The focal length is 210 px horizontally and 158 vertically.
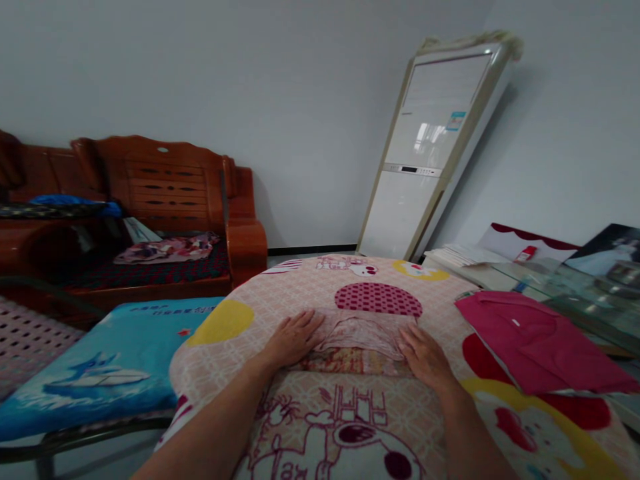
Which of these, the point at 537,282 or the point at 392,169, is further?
the point at 392,169

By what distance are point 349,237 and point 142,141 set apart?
4.655 ft

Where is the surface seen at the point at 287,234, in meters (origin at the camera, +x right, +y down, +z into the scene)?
(-0.278, -0.058, 1.927)

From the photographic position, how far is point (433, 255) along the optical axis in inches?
46.75

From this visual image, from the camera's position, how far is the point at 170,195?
4.036 feet

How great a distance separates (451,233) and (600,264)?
79.6 cm

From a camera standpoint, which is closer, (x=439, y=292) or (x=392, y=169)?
(x=439, y=292)

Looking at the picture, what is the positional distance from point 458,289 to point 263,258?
0.79 m

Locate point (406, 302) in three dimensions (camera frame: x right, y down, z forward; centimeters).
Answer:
(25.9, 24.5, 59.0)

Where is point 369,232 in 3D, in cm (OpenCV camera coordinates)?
(45.8, -9.1, 189.8)

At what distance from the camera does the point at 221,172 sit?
4.054ft

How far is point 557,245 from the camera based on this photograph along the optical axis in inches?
39.01

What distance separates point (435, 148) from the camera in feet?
4.90

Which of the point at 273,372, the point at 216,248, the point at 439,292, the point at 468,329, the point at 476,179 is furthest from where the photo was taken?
the point at 476,179

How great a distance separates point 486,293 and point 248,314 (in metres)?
0.61

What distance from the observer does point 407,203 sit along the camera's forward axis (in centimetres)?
179.2

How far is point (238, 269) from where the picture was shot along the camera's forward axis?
93.0 centimetres

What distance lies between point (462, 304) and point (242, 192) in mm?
1286

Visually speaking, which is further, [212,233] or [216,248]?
[212,233]

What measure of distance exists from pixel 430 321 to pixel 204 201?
1.32 metres

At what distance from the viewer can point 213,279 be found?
36.29 inches

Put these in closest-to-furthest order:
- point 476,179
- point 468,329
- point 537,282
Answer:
point 468,329 → point 537,282 → point 476,179

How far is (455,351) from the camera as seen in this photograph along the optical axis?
1.377 ft
